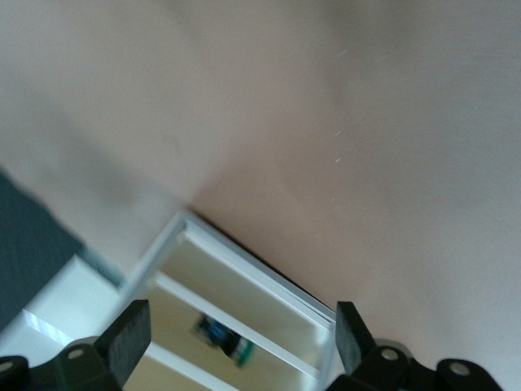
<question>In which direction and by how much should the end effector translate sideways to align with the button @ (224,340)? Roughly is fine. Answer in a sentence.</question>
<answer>To be in line with the button @ (224,340), the fingertips should slide 4 centimeters to the left.</answer>
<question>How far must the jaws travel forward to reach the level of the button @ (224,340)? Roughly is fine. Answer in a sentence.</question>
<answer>The approach depth from the fingertips to the button @ (224,340) is about 22 centimeters.</answer>
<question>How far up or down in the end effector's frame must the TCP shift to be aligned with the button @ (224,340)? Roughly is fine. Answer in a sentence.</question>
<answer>The TCP, moving up or down in the tool frame to center on the button @ (224,340), needs to go 14 centimeters down.</answer>
